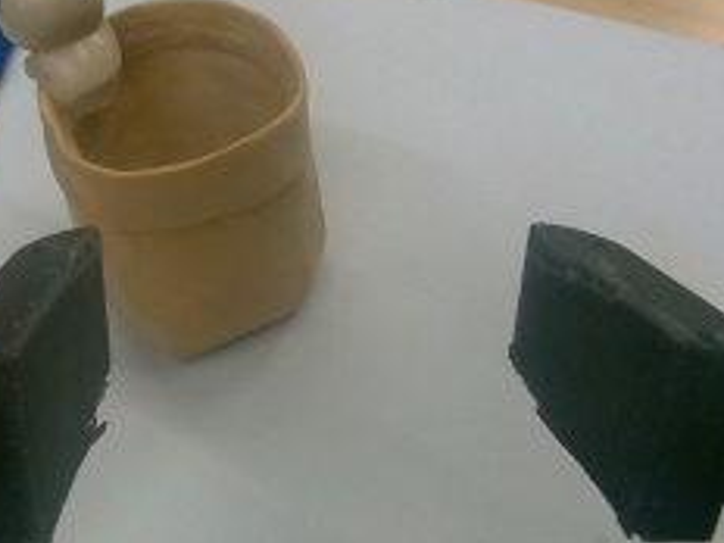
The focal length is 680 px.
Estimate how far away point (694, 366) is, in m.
0.070
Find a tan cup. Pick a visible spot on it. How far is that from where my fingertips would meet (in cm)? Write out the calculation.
Where the fingertips would meet: pixel (318, 317), depth ≈ 11.2 cm
Tan cup: pixel (185, 166), depth ≈ 14.7 cm
Forward = object depth - fingertip depth = 14.7 - 11.2 = 3.5 cm
Right of the fingertips ≈ -2.6 cm
Down from the fingertips ≈ -3.0 cm
Distance = √(forward² + right² + down²) = √(3.5² + (-2.6)² + (-3.0)²) = 5.3 cm
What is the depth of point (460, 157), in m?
0.255
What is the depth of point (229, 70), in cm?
20.2
